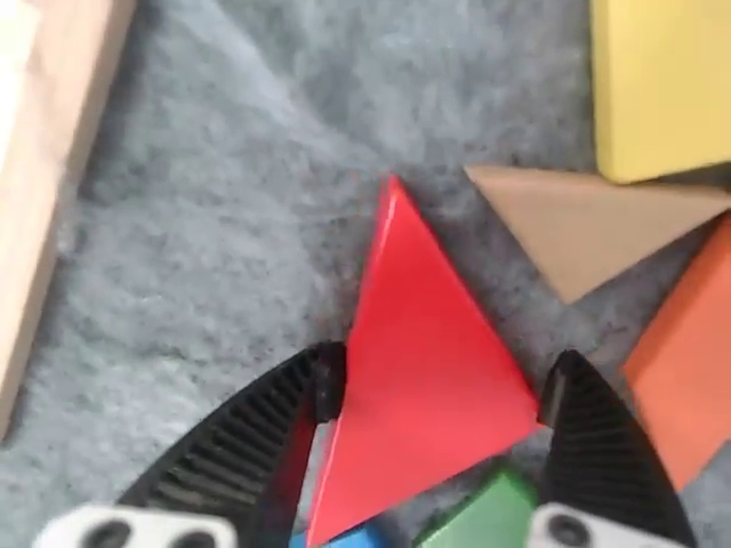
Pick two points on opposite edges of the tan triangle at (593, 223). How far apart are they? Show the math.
Physical span ≈ 2.3 cm
Endpoints: (586, 293), (598, 176)
Span in the image = √((598 - 586)² + (293 - 176)²) = 118 px
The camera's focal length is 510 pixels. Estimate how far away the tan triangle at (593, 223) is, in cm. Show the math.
Distance from the camera = focal length · physical span / span in the image = 510 · 2.3 / 118 = 9.9 cm
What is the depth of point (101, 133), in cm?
9.7
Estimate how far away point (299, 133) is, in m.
0.092
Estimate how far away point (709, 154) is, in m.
0.087
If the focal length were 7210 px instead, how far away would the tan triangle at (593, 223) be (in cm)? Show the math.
Distance from the camera = focal length · physical span / span in the image = 7210 · 2.3 / 118 = 140.5 cm
